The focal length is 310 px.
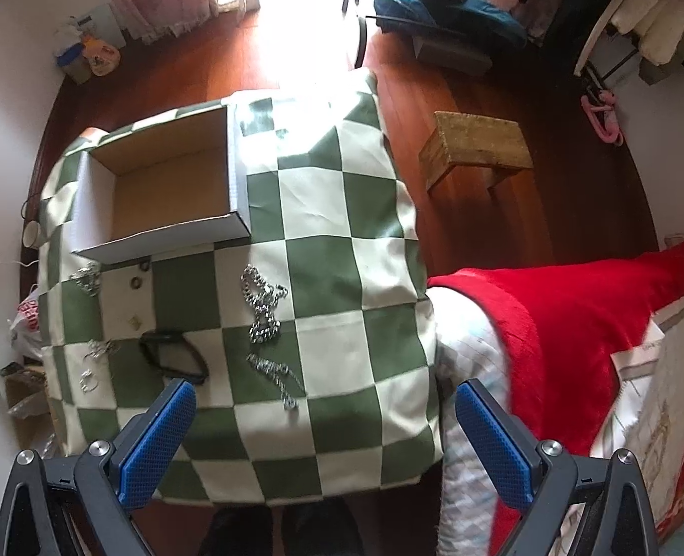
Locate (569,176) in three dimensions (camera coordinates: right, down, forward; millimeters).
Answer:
(939, -425, 970)

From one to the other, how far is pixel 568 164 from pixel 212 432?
1.46 metres

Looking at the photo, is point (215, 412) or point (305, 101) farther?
point (305, 101)

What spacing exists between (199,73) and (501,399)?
1.26 m

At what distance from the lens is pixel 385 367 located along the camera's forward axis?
322 mm

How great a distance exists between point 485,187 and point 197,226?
3.006 feet

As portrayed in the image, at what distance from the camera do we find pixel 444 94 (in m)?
0.94

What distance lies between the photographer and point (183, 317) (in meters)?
0.28

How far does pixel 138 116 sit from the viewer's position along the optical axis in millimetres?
808

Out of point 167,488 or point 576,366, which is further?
point 576,366

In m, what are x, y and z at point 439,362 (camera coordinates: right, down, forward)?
(0.127, 0.108, 0.378)

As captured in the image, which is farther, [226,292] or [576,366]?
[576,366]

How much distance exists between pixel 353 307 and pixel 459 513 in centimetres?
36.1

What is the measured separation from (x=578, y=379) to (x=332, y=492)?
362mm

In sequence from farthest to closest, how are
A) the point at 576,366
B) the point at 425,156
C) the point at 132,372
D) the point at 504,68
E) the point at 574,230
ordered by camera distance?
the point at 504,68
the point at 574,230
the point at 425,156
the point at 576,366
the point at 132,372

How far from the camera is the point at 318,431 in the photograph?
0.29m

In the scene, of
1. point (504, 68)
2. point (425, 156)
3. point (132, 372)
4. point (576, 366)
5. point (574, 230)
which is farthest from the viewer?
point (504, 68)

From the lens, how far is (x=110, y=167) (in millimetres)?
274

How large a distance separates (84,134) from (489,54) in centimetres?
132.7

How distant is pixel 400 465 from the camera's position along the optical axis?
0.33 metres

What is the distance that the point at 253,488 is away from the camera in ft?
0.99

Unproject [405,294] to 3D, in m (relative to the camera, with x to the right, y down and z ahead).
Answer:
(0.073, 0.018, 0.349)

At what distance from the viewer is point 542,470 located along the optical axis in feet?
0.21
